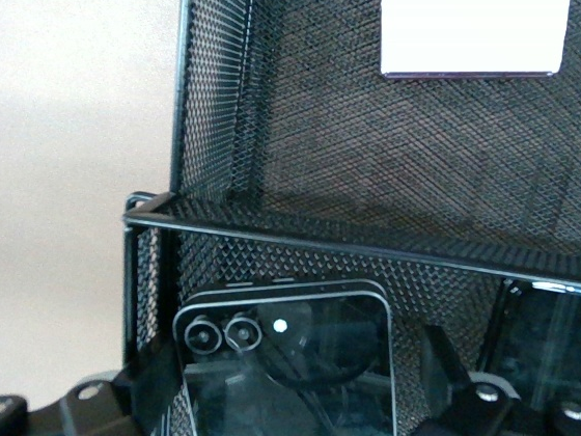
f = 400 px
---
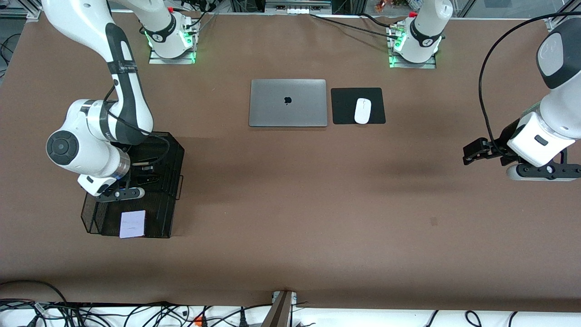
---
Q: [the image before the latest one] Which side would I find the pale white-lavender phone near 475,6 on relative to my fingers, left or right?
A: Right, no doubt.
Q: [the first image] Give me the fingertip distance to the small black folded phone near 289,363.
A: 2.7 centimetres, roughly.
